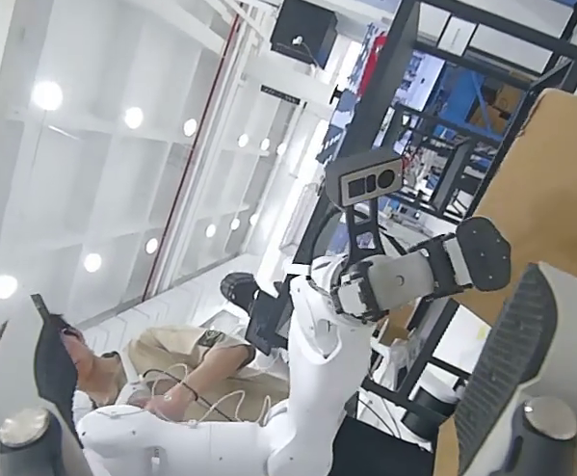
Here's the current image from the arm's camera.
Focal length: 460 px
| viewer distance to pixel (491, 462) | 2.9 inches |
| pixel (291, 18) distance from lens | 151.0 inches |
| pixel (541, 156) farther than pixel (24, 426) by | 15.1 inches |
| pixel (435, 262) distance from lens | 14.9 inches |
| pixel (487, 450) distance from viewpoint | 3.1 inches |
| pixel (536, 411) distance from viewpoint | 2.8 inches |
